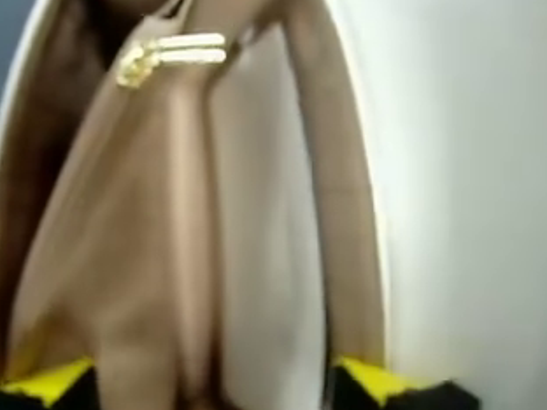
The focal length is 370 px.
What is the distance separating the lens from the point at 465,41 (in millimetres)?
83

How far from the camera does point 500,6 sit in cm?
7.1

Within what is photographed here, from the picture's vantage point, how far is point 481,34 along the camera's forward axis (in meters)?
0.079

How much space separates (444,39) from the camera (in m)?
0.089

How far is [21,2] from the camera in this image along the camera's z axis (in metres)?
0.154

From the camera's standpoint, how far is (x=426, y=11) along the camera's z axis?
3.66 inches

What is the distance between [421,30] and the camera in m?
0.095
